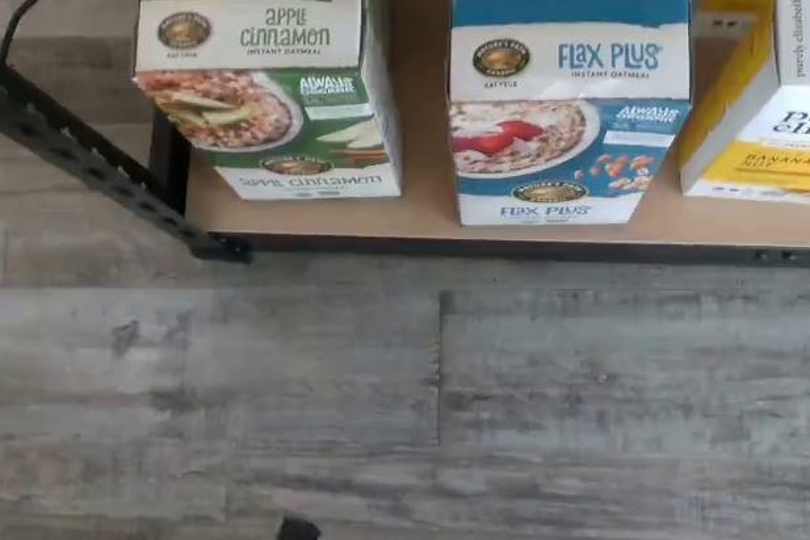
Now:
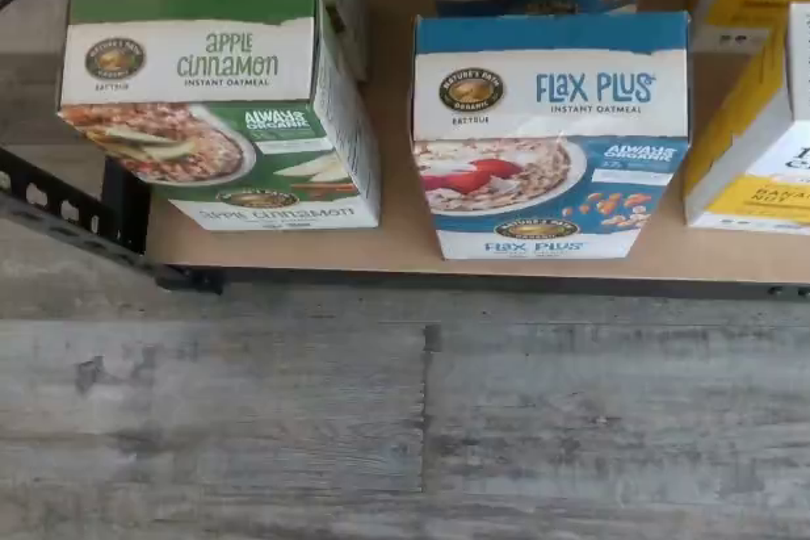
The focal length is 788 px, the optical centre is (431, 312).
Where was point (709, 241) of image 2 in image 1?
[702, 208]
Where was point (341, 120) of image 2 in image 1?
[379, 89]
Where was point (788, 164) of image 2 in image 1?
[775, 128]
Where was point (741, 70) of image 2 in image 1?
[730, 55]
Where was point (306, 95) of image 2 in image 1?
[355, 63]
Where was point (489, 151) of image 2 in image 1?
[515, 112]
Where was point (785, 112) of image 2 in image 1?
[773, 78]
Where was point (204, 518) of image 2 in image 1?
[234, 470]
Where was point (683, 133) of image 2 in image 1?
[685, 96]
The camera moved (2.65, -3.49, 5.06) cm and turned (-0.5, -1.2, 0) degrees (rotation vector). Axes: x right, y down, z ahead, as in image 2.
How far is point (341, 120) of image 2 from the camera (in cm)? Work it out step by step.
Same point in image 1: (379, 89)
Lens distortion: small
Corrected for the turn = (379, 89) rotated by (0.5, 1.2, 0) degrees = (395, 82)
Shift in x = 395 - 341 = 54 px
Pixels from centre = 395 - 431 = -36 px
Depth = (focal length * move right - pixels from centre * move ahead) / shift = (788 * 2.65 - (-36) * 5.06) / 54 = (2088.2 - (-182.16)) / 54 = 2270.36 / 54 = 42.0 cm
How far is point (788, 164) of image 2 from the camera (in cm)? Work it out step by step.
Same point in image 1: (775, 128)
Lens distortion: small
Corrected for the turn = (775, 128) rotated by (0.5, 1.2, 0) degrees = (796, 119)
Shift in y = 119 - 164 = -45 px
Pixels from centre = 119 - 312 = -193 px
Depth = (focal length * move down - pixels from centre * move ahead) / shift = (788 * (-3.49) - (-193) * 5.06) / (-45) = (-2750.12 - (-976.58)) / (-45) = -1773.54 / (-45) = 39.4 cm
